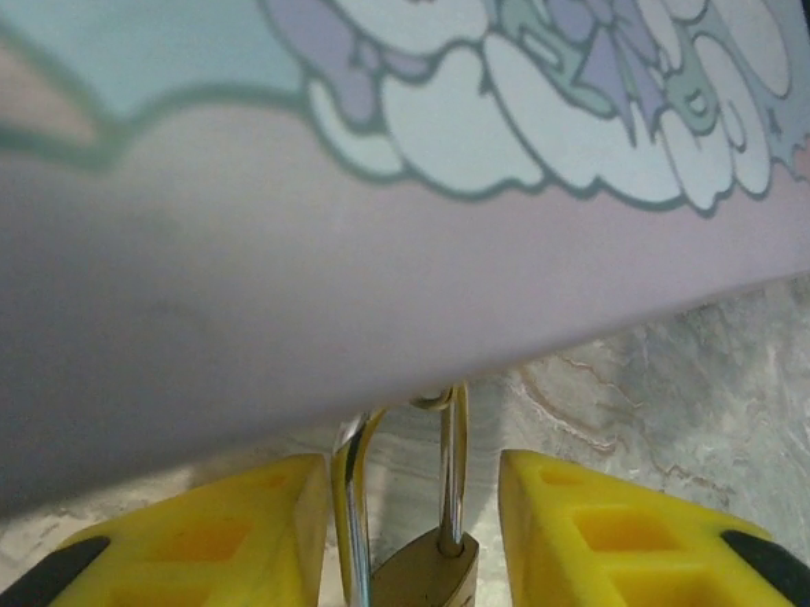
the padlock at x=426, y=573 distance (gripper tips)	3cm.
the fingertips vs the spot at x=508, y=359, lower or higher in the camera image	Lower.
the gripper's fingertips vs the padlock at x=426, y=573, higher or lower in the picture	Higher.
